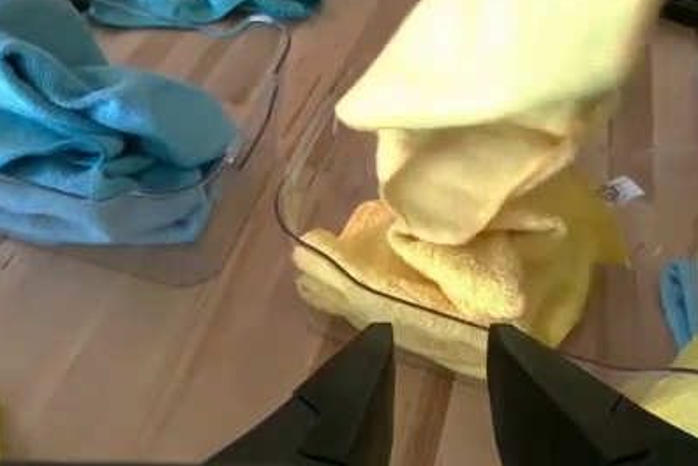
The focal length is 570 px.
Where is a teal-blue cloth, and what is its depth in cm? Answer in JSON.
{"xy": [99, 131], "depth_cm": 34.9}
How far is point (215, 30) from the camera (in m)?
0.530
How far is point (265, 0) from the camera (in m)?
0.548
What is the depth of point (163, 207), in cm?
36.2
